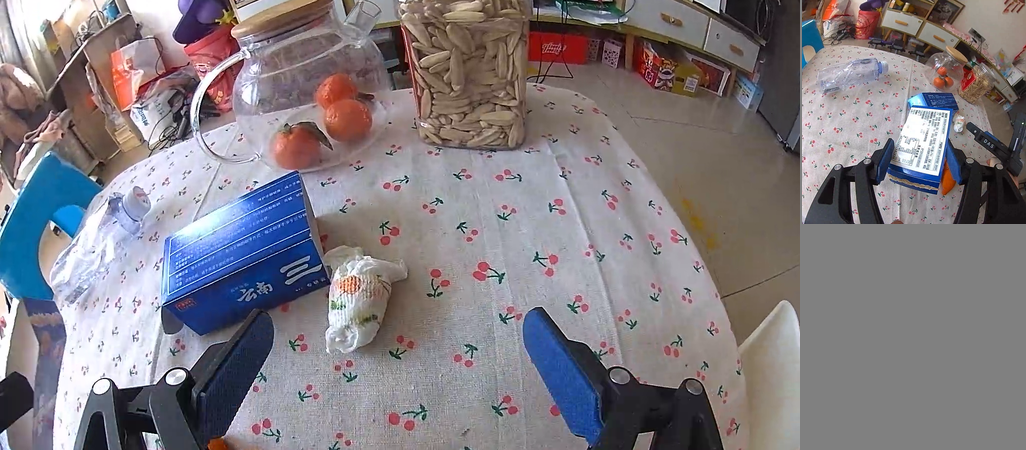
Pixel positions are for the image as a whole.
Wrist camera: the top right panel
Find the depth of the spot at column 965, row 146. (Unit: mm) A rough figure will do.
269 mm
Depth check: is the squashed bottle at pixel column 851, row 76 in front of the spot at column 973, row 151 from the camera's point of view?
yep
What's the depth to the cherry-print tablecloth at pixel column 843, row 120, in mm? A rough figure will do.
177 mm
